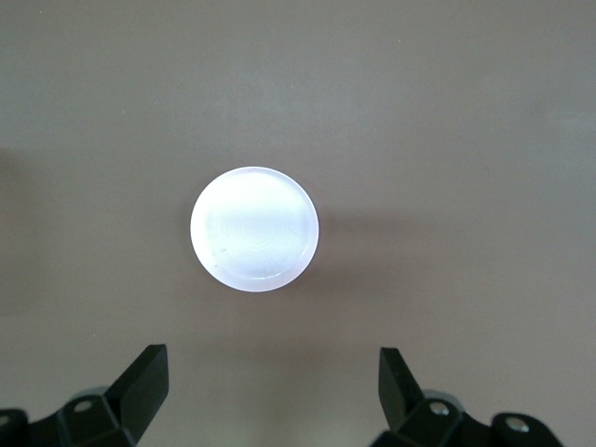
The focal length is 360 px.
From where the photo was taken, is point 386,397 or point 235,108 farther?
point 235,108

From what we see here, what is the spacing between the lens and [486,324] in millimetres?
566

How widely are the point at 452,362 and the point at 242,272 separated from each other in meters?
0.366

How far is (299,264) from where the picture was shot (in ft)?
1.764

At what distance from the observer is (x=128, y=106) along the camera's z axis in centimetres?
50.5

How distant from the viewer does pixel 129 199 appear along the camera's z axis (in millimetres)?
528

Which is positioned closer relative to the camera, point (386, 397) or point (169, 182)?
point (386, 397)

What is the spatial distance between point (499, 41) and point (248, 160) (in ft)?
1.266

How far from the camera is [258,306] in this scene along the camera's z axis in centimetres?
56.0

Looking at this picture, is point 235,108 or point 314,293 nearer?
point 235,108

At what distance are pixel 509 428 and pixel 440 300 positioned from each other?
1.627 feet

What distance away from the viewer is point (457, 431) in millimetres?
97

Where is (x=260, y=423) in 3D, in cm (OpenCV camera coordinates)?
(-6.7, 33.0, 59.7)

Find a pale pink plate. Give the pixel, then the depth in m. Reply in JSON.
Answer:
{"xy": [254, 228], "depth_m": 0.535}

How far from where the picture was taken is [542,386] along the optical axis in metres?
0.581

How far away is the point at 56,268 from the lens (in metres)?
0.546

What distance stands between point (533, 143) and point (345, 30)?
314 mm

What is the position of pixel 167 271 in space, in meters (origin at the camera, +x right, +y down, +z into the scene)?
(-0.203, 0.071, 0.549)
